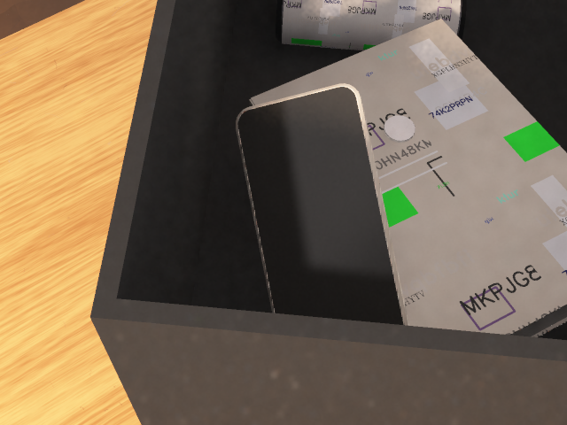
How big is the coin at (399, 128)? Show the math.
Actual size ≈ 1.9 cm
Endpoints: (384, 128), (415, 128)
Size in the image = 415 - 384 = 31 px
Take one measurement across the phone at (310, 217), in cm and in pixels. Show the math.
Actual size ≈ 7.1 cm
Endpoints: (255, 229), (383, 202)
Size in the image = sqrt((383 - 255)^2 + (229 - 202)^2) = 131 px
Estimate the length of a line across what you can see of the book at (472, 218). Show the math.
Actual size ≈ 21.4 cm
Endpoints: (354, 55), (553, 329)
Size in the image = sqrt((553 - 354)^2 + (329 - 55)^2) = 339 px
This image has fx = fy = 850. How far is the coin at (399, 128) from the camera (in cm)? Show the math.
Distance from the camera = focal length * actual size / size in the image = 850 * 1.9 / 31 = 52.1 cm
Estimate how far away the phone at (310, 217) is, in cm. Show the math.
Distance from the camera = focal length * actual size / size in the image = 850 * 7.1 / 131 = 46.1 cm
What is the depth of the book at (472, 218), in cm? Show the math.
Distance from the camera = focal length * actual size / size in the image = 850 * 21.4 / 339 = 53.7 cm
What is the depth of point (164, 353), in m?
0.339
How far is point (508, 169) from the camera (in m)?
0.502
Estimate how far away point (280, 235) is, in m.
0.458
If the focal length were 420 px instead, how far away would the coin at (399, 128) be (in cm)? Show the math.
Distance from the camera = focal length * actual size / size in the image = 420 * 1.9 / 31 = 25.7 cm
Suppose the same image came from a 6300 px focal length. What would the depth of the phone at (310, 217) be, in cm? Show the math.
Distance from the camera = focal length * actual size / size in the image = 6300 * 7.1 / 131 = 341.5 cm
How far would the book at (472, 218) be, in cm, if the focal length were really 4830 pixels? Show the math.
Distance from the camera = focal length * actual size / size in the image = 4830 * 21.4 / 339 = 304.9 cm
